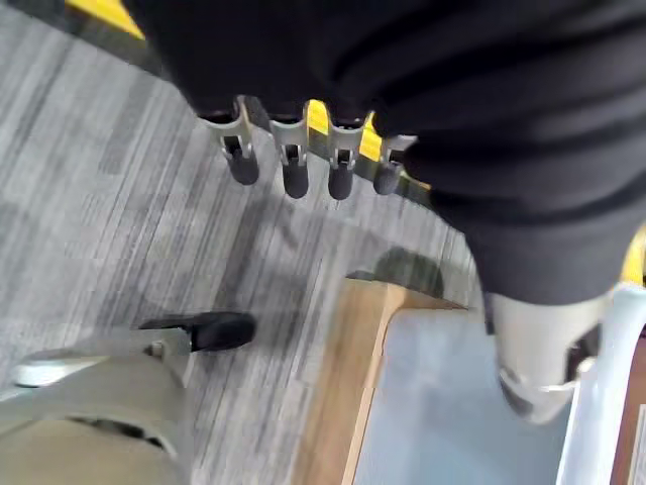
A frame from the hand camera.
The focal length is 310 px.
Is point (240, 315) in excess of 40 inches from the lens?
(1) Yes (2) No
(2)
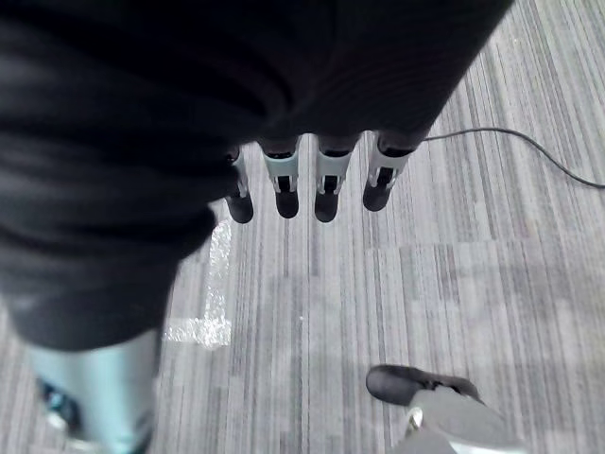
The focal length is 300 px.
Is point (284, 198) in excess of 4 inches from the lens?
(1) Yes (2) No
(1)
